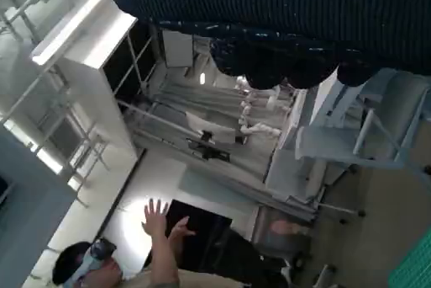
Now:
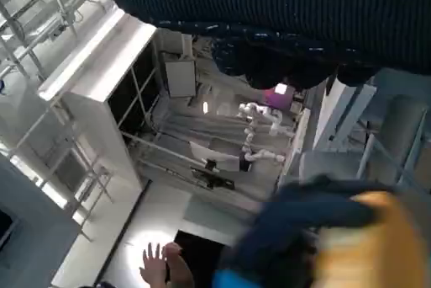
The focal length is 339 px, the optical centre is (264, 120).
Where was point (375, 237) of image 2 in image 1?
moved
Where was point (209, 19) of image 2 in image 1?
on the gripper
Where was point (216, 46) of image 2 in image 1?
on the gripper
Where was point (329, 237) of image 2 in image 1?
moved
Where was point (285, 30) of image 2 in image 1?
on the gripper
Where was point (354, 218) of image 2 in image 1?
moved
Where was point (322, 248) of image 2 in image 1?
moved
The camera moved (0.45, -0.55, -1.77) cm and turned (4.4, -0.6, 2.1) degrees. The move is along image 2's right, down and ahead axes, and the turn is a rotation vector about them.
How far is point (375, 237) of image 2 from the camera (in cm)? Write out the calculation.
In image 1: it moved, so can't triangulate
Depth by eye ≈ 12.6 cm
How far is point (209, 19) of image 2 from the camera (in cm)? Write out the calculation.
In image 1: it moves with the camera, so can't triangulate
Depth by eye ≈ 8.7 cm
